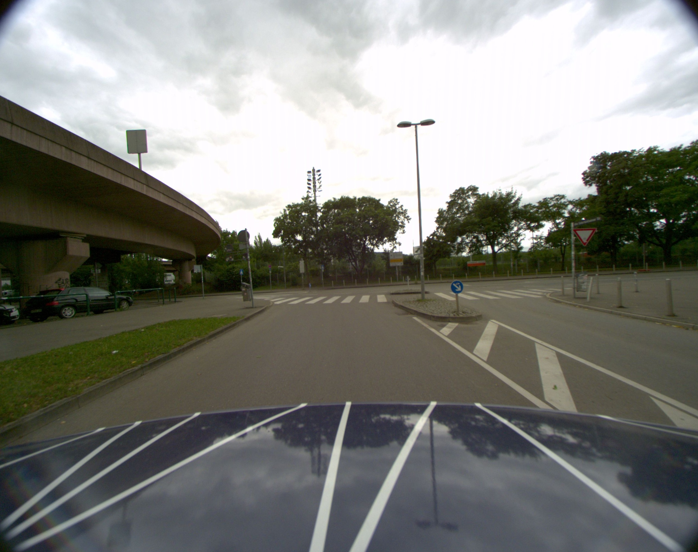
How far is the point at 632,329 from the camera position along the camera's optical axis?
6.02 metres

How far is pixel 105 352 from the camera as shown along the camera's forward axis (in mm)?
5232

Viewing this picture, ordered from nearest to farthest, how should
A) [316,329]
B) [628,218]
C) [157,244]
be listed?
[316,329] → [157,244] → [628,218]

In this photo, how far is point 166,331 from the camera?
7.17 metres

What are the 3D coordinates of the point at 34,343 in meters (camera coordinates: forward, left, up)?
(6.37, 7.93, -1.71)

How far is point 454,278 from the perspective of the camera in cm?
3455

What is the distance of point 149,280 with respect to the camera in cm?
5681

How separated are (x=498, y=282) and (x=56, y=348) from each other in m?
29.3

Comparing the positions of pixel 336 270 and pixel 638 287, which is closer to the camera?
pixel 638 287

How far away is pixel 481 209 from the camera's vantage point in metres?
34.2

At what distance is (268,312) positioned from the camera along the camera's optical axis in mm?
11739

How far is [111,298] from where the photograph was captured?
12.5 metres

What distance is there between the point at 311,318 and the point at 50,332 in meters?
7.96

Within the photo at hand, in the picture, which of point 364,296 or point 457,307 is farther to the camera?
point 364,296

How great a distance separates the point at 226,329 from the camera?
755cm

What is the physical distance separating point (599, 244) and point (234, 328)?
146ft

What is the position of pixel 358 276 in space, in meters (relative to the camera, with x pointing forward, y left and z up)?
(41.93, -1.64, -0.08)

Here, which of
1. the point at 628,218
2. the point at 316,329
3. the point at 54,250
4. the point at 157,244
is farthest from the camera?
the point at 628,218

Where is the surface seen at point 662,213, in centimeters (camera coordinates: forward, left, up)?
(3075, -3840, 766)

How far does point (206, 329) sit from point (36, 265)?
53.2ft

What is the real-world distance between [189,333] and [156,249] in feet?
88.2

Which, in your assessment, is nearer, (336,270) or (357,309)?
(357,309)

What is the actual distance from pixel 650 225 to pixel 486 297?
34014mm
